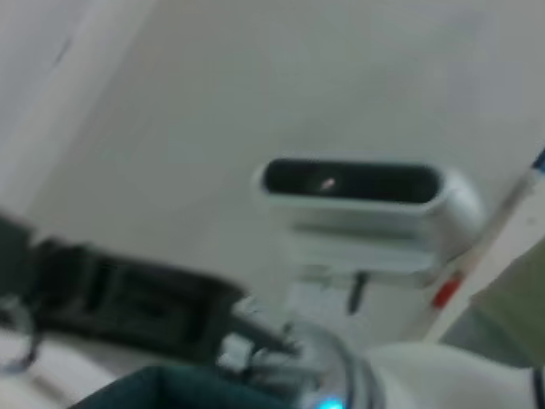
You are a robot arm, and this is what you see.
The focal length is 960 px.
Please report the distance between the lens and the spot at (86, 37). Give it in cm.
113.6cm, roughly.
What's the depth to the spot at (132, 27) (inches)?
About 51.1in.
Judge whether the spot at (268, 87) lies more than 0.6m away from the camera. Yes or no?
yes
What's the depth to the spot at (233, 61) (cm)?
Roughly 136.2cm.
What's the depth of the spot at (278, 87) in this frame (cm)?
137.8cm from the camera.
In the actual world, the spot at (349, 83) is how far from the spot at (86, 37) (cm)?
About 41.5cm apart.
